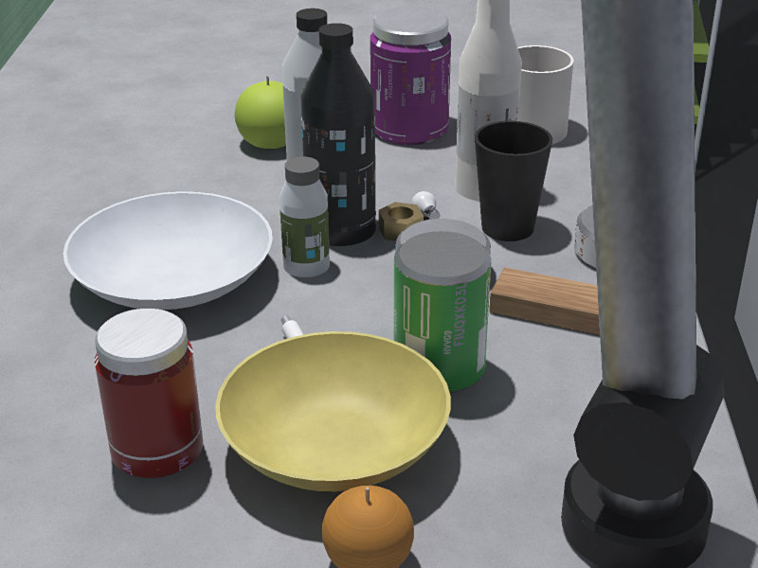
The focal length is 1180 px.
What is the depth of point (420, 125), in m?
1.27
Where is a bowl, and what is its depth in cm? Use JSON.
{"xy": [333, 409], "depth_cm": 90.8}
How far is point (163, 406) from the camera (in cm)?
81.2
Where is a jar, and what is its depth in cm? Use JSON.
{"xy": [149, 393], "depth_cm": 80.2}
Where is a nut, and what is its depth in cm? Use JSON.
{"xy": [398, 219], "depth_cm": 114.5}
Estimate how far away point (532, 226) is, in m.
1.12
